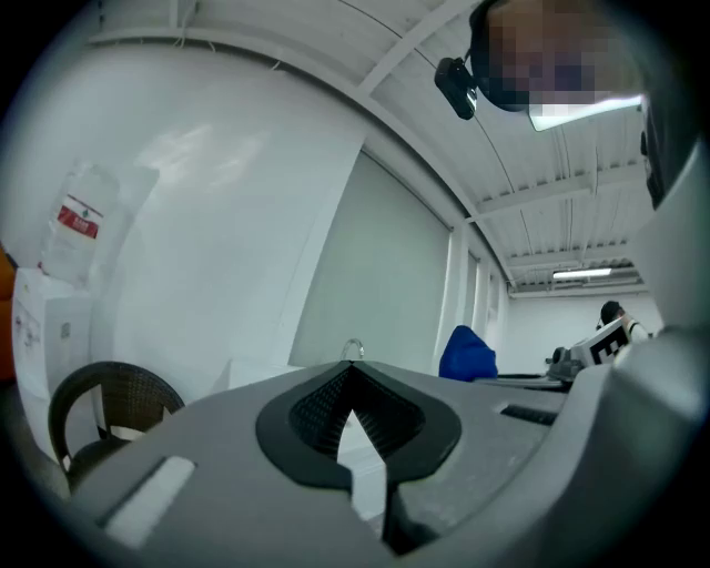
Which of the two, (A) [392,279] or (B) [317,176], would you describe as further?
(A) [392,279]

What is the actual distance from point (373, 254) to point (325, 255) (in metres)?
0.39

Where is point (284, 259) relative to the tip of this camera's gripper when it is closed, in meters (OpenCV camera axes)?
(-0.353, -0.161, 0.666)

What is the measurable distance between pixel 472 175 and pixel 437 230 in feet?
2.46

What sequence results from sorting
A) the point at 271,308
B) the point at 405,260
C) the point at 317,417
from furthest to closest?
the point at 405,260 > the point at 271,308 > the point at 317,417

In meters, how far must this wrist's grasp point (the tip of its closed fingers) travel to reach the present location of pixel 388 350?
1.29

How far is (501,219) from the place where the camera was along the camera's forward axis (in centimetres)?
184.5

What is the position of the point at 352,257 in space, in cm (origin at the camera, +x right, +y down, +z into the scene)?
(-2.2, -16.2, 116.0)

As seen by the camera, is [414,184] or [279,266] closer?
[279,266]

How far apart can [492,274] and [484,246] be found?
99.3 cm

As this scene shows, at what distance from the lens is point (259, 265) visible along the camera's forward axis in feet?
2.33

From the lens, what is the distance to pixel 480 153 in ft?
3.87

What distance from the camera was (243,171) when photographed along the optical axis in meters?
0.67

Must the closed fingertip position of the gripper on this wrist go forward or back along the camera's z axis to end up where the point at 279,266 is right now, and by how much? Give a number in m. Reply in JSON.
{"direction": "forward", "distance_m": 0.649}

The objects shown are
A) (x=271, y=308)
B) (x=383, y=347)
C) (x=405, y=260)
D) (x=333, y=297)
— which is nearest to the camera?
(x=271, y=308)

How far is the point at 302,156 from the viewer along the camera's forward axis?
848mm

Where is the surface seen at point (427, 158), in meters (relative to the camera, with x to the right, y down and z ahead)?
(0.704, -1.201, 1.340)

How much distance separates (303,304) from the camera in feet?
2.64

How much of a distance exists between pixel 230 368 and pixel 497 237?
3506 millimetres

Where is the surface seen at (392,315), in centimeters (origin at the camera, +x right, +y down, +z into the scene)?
(29.8, 28.1, 132.0)

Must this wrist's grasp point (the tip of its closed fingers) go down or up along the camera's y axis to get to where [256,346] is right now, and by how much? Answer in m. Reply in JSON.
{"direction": "down", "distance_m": 0.247}

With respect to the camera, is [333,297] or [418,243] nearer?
[333,297]

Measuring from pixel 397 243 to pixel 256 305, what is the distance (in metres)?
1.19

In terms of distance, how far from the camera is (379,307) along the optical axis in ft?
4.12

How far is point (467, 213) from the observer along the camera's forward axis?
1897 millimetres

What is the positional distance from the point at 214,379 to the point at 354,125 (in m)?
1.89

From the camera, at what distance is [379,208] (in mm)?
1354
